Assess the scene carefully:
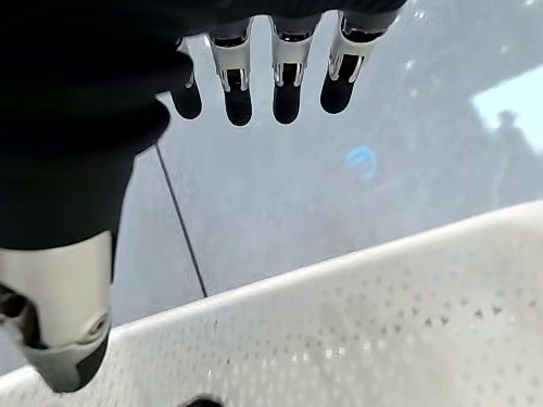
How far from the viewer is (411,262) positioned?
0.791ft

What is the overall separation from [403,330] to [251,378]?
125mm

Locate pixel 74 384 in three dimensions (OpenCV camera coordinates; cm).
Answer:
(-6.4, 5.8, 10.8)

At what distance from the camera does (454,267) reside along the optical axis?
0.233m

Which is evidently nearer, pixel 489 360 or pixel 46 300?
pixel 46 300

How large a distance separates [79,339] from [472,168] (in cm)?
52.1

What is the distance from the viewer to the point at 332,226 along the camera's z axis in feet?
1.817

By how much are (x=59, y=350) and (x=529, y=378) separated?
261 mm

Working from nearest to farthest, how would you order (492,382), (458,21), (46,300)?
(46,300) → (492,382) → (458,21)

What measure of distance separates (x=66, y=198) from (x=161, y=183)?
2.158 feet

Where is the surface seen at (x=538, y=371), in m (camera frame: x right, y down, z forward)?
(0.163, 0.103, 0.219)

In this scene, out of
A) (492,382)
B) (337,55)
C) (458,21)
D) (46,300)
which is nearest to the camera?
(46,300)

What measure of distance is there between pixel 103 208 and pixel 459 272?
23.1 cm

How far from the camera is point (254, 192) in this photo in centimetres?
61.0

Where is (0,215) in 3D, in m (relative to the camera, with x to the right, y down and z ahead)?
(-0.048, 0.002, 0.058)

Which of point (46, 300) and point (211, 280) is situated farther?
point (211, 280)

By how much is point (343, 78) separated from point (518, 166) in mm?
441

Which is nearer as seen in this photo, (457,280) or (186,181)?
(457,280)

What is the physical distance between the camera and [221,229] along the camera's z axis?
632mm

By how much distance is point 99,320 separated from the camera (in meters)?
0.098

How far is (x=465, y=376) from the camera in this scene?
0.751ft

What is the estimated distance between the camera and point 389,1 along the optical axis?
0.078 m

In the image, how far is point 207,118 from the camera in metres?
0.662
